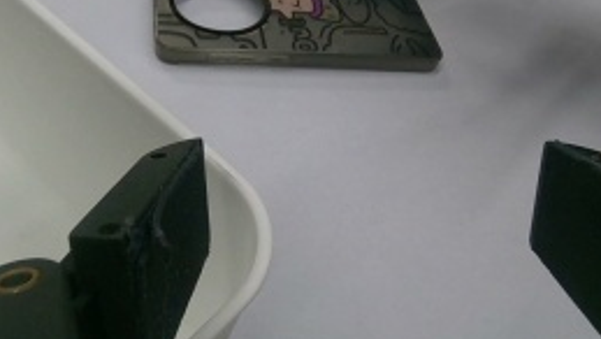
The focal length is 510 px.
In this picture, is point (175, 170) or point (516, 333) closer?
point (175, 170)

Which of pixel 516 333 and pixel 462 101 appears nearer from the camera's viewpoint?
pixel 516 333

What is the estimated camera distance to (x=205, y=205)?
0.094m

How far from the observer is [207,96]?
0.837 ft

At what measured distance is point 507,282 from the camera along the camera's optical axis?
22.6 cm

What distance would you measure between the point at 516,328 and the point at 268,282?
109 mm

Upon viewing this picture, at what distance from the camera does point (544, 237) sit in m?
0.100

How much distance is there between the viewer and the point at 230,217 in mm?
96

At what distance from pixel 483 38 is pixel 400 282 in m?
0.201

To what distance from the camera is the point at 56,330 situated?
0.056 metres

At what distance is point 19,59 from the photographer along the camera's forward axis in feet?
0.503

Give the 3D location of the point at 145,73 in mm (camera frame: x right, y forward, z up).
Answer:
(-78, 255, 48)

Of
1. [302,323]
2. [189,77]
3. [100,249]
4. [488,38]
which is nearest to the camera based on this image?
[100,249]

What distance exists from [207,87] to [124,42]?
1.99 inches

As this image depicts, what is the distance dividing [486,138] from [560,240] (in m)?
0.196

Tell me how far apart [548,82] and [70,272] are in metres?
0.327

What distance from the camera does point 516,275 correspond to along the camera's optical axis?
0.751ft

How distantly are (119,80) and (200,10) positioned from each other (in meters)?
0.184

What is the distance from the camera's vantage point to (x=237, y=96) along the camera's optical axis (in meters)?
0.259

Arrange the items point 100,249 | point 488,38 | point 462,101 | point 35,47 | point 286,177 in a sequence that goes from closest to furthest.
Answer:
1. point 100,249
2. point 35,47
3. point 286,177
4. point 462,101
5. point 488,38

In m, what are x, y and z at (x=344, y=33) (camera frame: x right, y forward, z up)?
(0.026, 0.288, 0.078)

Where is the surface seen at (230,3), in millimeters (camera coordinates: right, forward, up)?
(-41, 302, 99)

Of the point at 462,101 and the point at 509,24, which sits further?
the point at 509,24
